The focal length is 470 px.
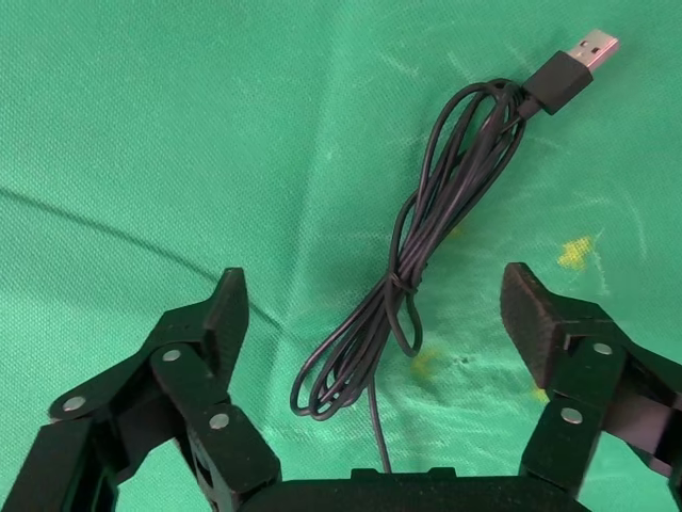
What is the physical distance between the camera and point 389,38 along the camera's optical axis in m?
0.161

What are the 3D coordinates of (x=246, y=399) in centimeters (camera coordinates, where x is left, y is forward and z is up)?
(3.7, 18.1, -5.6)

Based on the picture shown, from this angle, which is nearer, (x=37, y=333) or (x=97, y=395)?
(x=97, y=395)

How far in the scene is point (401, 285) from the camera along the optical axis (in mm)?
160

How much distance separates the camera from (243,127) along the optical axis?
16.2cm

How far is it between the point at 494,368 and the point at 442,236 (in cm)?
6.6

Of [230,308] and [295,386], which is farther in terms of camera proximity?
[295,386]

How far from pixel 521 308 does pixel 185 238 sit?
0.377 feet

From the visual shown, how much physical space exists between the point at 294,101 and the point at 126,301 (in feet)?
0.307

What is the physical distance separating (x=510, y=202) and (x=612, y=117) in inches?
1.95

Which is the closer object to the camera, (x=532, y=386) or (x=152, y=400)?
(x=152, y=400)

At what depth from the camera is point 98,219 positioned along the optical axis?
16.2 cm

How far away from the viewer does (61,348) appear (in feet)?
0.556

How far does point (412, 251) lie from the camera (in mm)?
160

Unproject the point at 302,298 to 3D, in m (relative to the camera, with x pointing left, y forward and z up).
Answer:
(0.015, 0.175, -0.016)

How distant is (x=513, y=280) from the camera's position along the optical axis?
144 millimetres

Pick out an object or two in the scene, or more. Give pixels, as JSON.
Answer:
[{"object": "cord", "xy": [423, 256]}]

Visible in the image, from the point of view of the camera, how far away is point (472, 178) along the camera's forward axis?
156 mm
